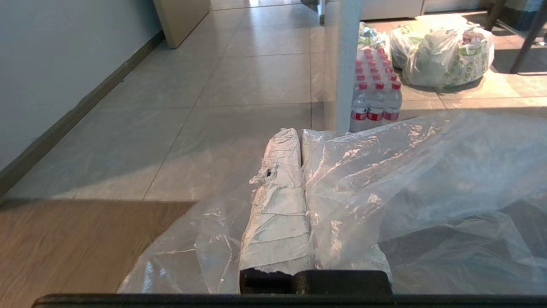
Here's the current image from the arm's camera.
Q1. Say the depth of pixel (104, 84). Give it in metres. Answer in JSON.
A1. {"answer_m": 1.62}

Q2. Check which of pixel (504, 13) and pixel (40, 262) is farther from the camera. Answer in JSON.
A2. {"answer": "pixel (504, 13)"}

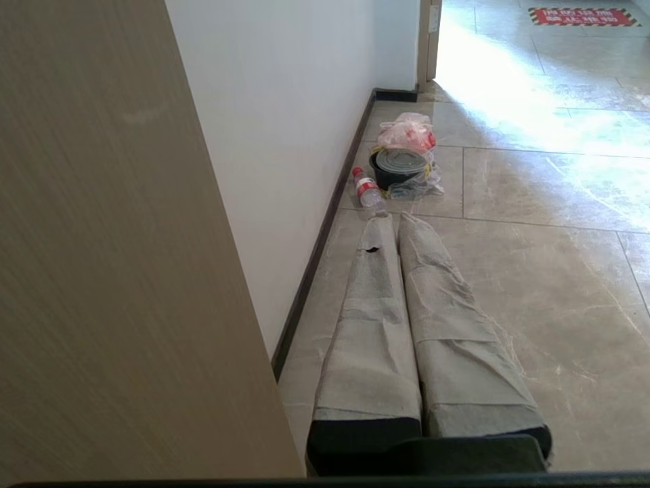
Q3. Say the depth of pixel (481, 40). Give it in metres. Answer in JSON.
A3. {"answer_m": 2.36}

Q4. Check which of pixel (450, 56) and pixel (286, 195) is farther from the camera. Answer in JSON.
A4. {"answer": "pixel (450, 56)"}

